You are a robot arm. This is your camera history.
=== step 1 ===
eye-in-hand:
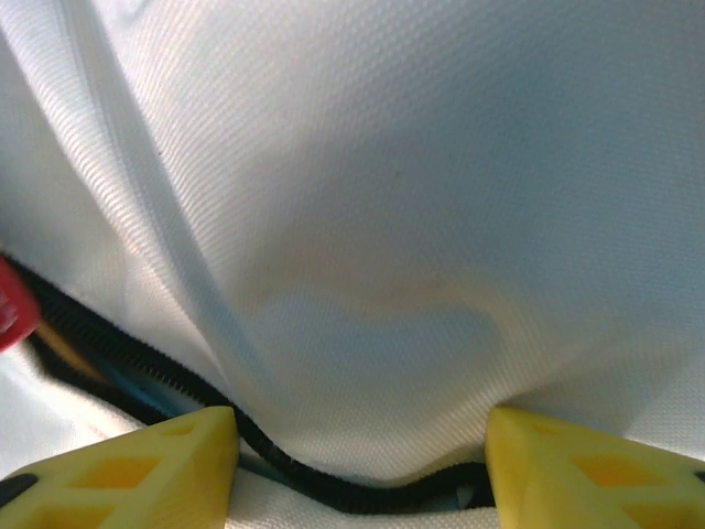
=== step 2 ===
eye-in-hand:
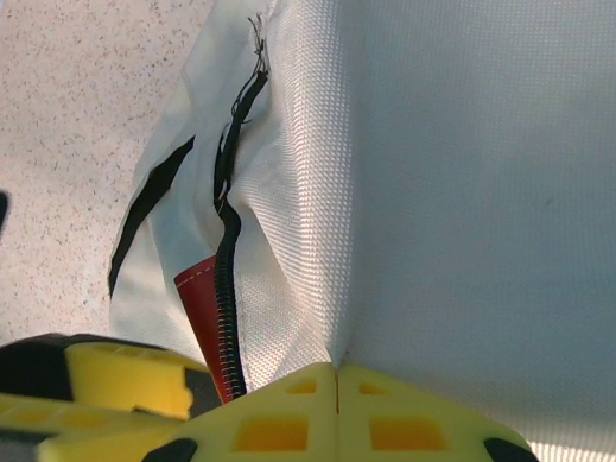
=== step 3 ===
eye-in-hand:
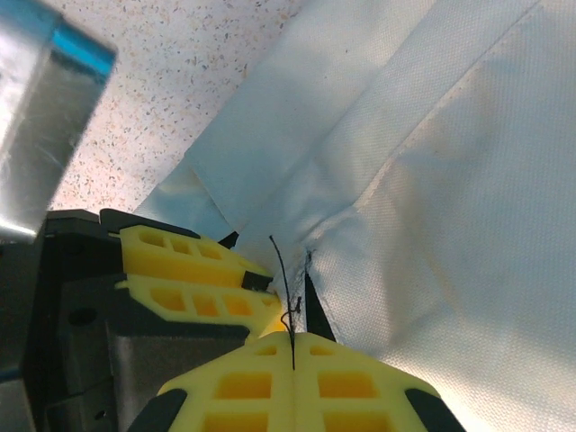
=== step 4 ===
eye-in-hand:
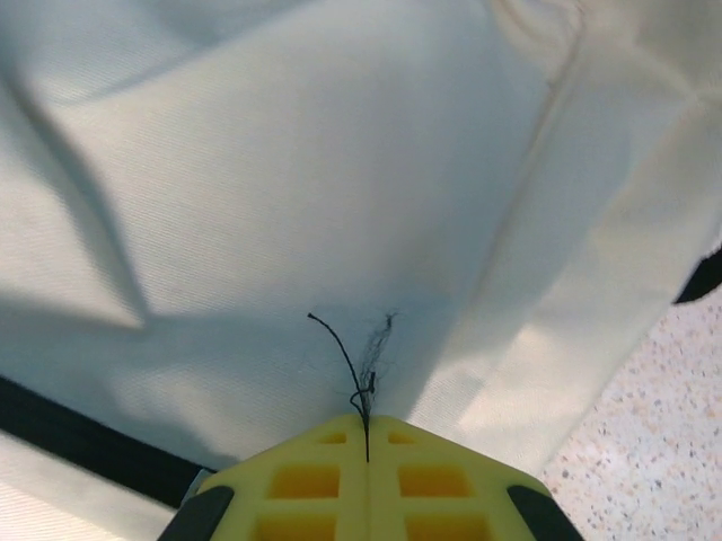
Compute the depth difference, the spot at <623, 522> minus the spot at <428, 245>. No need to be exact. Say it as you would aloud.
ten centimetres

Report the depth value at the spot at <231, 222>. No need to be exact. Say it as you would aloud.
twelve centimetres

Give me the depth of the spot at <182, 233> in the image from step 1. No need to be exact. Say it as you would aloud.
nine centimetres

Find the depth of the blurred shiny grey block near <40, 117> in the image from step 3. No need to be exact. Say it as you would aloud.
seven centimetres

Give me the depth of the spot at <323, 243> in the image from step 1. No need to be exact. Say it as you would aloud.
eight centimetres

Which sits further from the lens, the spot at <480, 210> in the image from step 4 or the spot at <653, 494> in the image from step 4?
the spot at <653, 494> in the image from step 4

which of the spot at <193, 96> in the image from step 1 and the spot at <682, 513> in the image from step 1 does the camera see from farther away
the spot at <193, 96> in the image from step 1

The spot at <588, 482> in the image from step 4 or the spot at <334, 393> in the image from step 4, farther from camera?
the spot at <588, 482> in the image from step 4

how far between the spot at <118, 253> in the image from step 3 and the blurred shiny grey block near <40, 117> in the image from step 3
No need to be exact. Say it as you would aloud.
six centimetres

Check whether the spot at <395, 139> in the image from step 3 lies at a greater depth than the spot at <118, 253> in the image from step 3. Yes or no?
yes

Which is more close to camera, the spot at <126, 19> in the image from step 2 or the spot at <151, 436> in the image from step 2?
the spot at <151, 436> in the image from step 2

